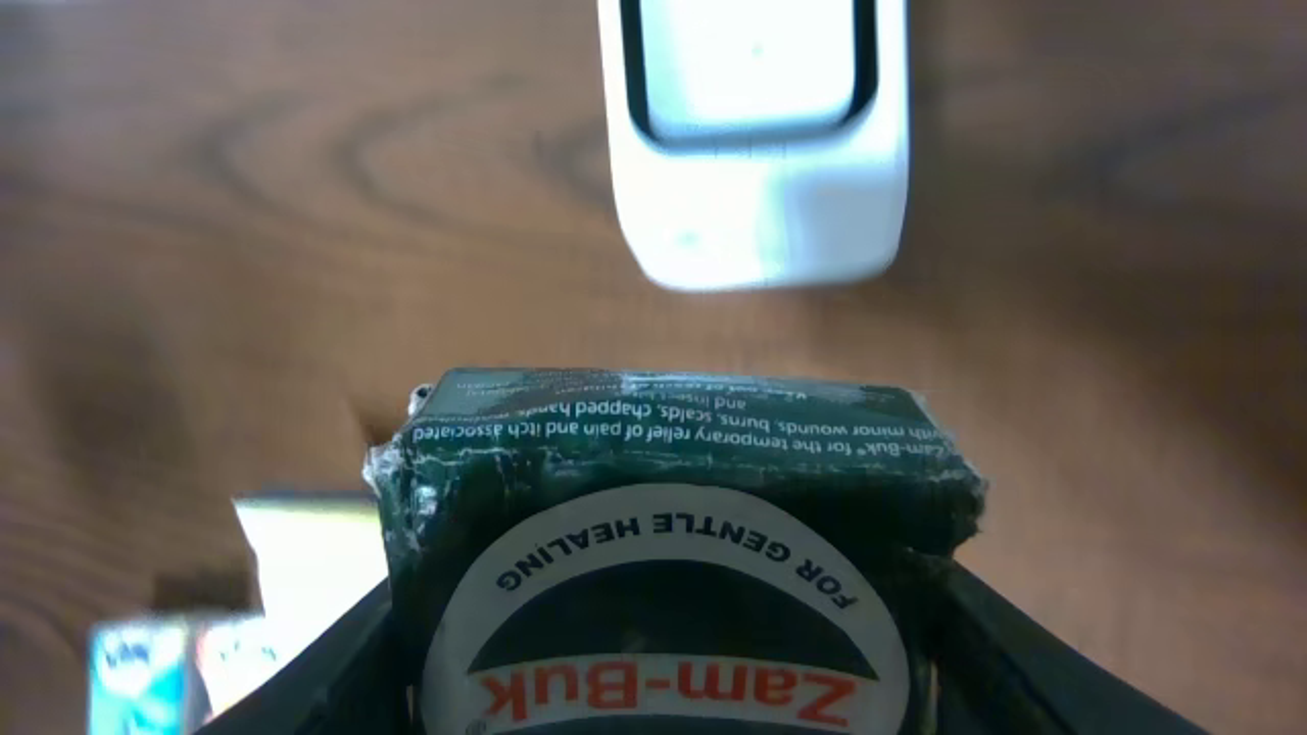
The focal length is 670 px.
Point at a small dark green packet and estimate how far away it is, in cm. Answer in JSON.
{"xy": [664, 529], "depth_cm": 6.9}
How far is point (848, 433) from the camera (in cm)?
7.4
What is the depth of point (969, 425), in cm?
22.4
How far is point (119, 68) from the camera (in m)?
0.367
